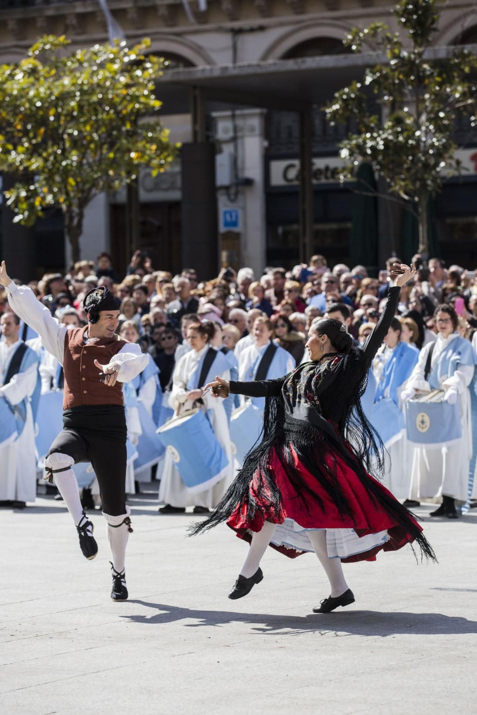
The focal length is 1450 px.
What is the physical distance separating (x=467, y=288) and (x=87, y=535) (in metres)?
9.93

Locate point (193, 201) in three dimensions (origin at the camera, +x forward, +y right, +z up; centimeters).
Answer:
(2377, -74, 255)

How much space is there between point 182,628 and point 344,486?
1.06 metres

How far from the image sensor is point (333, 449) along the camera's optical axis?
290 inches

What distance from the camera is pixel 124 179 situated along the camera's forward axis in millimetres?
23301

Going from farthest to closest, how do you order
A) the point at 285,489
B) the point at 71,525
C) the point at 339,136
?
1. the point at 339,136
2. the point at 71,525
3. the point at 285,489

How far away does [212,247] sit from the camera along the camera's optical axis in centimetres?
2409

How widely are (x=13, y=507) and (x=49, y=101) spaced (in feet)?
35.1

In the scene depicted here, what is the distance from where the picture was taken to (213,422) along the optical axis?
13.1 meters

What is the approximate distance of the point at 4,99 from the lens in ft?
75.2

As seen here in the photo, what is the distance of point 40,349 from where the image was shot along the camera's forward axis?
47.1ft

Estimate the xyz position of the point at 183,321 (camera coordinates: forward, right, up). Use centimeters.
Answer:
(1396, -53, 35)

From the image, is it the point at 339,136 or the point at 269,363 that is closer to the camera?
the point at 269,363

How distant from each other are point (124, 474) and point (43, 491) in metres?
7.01

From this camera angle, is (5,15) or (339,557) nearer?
(339,557)

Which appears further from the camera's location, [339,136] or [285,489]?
[339,136]

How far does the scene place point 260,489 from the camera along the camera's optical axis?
288 inches

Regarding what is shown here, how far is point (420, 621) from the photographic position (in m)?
7.12

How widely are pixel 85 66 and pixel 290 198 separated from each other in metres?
11.9

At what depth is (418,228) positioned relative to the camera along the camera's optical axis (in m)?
22.7

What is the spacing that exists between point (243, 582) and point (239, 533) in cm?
26

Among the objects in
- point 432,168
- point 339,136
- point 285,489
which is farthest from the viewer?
point 339,136

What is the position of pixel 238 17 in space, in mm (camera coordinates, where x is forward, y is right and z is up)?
(31378, -10, 7335)
